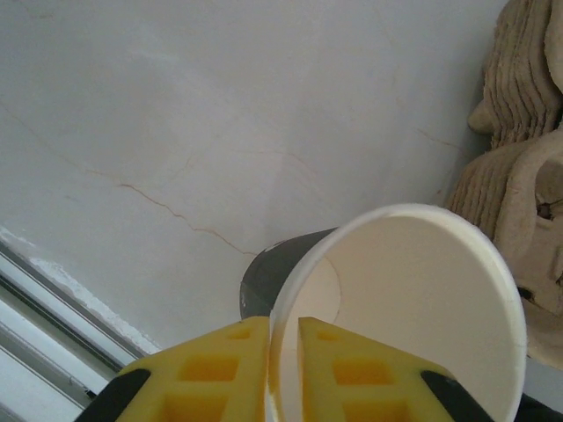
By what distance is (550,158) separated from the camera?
15.9cm

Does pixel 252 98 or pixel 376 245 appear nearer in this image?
pixel 376 245

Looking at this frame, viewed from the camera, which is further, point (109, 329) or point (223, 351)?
point (109, 329)

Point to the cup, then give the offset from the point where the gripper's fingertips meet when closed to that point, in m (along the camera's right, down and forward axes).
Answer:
[413, 290], offset (0.052, -0.002, 0.044)

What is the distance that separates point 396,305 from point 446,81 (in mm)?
173

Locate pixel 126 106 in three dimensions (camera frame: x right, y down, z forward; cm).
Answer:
(-8.9, -6.1, 19.9)

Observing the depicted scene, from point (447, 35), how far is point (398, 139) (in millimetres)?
88

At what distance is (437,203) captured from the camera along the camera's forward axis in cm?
23.0

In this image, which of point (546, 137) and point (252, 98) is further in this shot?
point (252, 98)

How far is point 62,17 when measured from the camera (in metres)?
0.197

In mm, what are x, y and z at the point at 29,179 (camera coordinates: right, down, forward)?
(-137, -17, 187)

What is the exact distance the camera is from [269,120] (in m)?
0.214

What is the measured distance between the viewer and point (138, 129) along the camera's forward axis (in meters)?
0.200

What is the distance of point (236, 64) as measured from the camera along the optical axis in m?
0.214

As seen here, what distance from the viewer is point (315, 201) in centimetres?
21.5

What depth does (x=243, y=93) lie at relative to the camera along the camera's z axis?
0.213 metres

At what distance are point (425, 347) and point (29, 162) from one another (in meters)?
0.218

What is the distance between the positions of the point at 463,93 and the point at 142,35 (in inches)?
8.46
